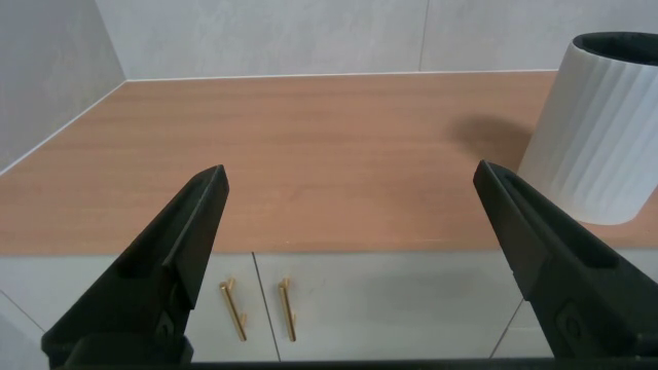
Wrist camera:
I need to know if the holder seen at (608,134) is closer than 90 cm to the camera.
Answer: yes
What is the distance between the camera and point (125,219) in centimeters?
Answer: approximately 47.2 cm
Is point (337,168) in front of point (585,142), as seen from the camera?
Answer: no
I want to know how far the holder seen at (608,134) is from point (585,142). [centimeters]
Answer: approximately 2.2 cm
